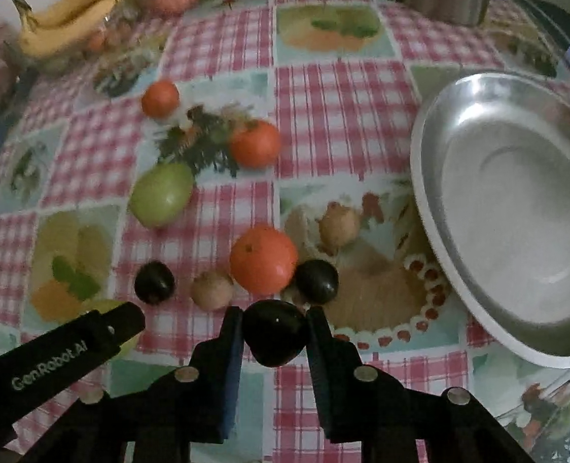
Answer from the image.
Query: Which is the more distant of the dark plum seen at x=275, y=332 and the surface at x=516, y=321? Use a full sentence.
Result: Between the dark plum seen at x=275, y=332 and the surface at x=516, y=321, the greater distance from the camera belongs to the surface at x=516, y=321.
